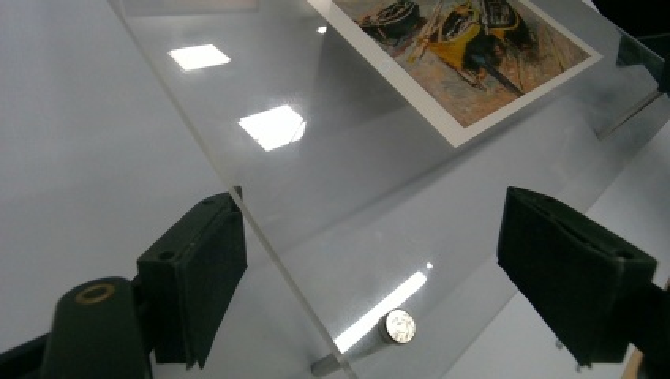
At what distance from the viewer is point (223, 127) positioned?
0.151 metres

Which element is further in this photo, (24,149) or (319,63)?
(319,63)

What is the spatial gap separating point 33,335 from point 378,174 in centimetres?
14.4

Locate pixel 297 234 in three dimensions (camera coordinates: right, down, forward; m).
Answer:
(-0.016, 0.019, 0.147)

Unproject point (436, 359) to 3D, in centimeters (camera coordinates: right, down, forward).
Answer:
(4.5, 7.6, 15.3)

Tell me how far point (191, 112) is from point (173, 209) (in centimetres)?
4.4

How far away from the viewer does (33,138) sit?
11.8 centimetres

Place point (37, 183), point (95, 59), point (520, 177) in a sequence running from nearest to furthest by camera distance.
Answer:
point (37, 183)
point (95, 59)
point (520, 177)

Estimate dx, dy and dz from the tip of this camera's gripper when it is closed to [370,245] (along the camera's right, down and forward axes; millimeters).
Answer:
(7, 18, 46)

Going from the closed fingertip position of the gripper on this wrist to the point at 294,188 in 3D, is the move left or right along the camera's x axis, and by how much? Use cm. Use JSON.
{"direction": "left", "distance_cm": 2.7}

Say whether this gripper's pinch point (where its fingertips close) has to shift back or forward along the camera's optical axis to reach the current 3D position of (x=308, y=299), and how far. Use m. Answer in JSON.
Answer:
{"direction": "forward", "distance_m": 0.025}

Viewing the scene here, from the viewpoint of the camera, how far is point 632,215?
271 mm

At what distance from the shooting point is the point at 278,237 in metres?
0.143

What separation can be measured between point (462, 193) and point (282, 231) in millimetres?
111

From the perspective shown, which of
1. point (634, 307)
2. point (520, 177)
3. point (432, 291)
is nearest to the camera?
point (634, 307)

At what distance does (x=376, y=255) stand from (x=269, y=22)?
13.3cm

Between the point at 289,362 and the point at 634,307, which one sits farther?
the point at 289,362

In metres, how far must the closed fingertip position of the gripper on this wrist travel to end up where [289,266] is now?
0.046

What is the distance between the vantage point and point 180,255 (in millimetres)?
61

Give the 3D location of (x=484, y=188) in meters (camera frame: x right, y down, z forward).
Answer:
(0.090, -0.001, 0.207)

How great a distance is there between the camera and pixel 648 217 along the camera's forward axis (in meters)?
0.282

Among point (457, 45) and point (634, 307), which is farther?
point (457, 45)

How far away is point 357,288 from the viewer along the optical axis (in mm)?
150

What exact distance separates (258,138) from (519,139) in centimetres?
18.6

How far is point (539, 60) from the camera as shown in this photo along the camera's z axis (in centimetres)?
19.0

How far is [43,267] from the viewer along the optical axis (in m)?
0.107

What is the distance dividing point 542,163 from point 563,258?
0.199 m
